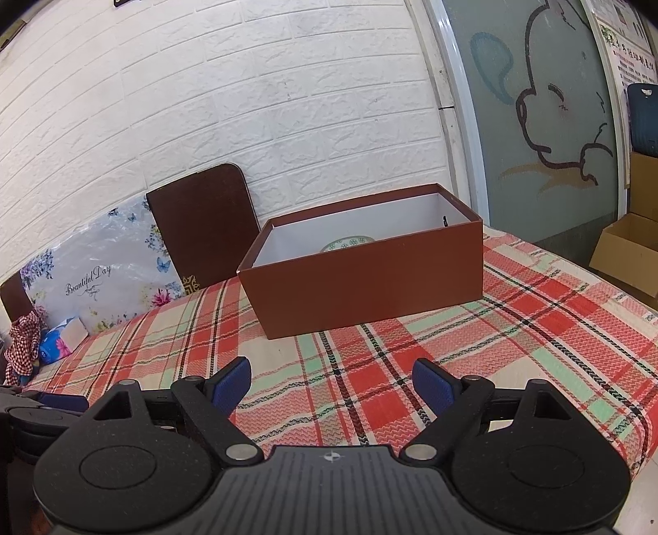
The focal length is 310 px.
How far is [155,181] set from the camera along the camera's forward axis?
1.760 feet

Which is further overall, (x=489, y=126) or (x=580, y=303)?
(x=489, y=126)

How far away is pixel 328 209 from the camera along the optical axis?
474mm

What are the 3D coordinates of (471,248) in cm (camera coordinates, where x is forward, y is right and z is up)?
(31.2, 15.2, 4.5)

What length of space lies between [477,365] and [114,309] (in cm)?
73.1

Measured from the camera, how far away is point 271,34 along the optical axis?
47.0 centimetres

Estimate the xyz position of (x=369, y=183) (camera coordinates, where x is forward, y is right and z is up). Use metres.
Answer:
(0.648, 0.079, 0.235)

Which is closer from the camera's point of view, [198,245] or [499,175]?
[198,245]

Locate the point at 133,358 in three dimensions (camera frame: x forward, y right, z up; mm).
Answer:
(423, -337, -116)

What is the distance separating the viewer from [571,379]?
0.19 metres

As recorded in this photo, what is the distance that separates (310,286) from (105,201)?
1.792ft

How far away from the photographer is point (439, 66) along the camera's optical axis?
549 millimetres

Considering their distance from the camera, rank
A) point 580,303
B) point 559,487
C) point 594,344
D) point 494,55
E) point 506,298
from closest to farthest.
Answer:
point 559,487
point 594,344
point 580,303
point 506,298
point 494,55

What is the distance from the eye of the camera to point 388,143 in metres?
0.62

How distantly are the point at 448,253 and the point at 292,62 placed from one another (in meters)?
0.52

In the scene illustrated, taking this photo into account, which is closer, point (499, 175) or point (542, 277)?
point (542, 277)

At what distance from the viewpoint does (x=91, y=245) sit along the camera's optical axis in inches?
20.53

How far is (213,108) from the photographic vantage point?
0.51 metres

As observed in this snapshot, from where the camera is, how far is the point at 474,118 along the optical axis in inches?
23.41

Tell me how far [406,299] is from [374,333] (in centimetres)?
5.4

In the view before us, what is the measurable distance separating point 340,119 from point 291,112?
10.5 cm

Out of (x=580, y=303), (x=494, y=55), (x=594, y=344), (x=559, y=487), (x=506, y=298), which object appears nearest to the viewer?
(x=559, y=487)

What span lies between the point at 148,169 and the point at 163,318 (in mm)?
315
